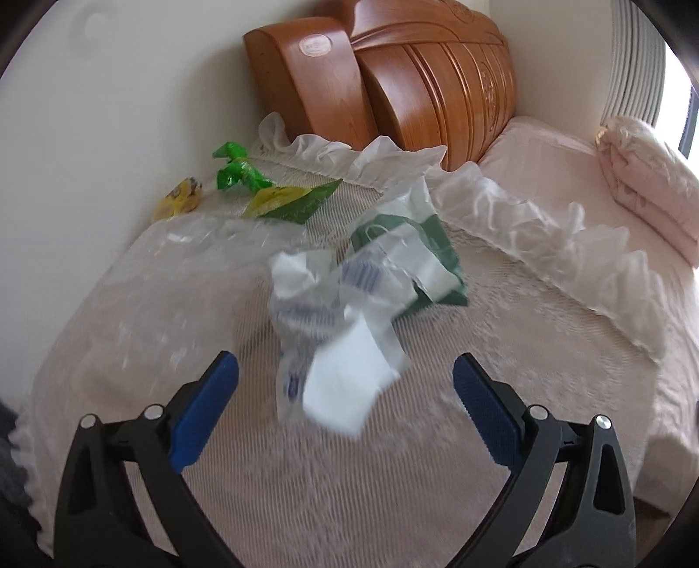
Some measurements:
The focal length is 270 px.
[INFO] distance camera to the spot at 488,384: 8.1 centimetres.
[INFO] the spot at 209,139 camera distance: 32.0 centimetres.
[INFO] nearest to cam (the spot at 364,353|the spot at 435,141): The spot at 364,353.
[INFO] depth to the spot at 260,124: 34.3 centimetres.
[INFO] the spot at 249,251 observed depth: 14.4 centimetres.
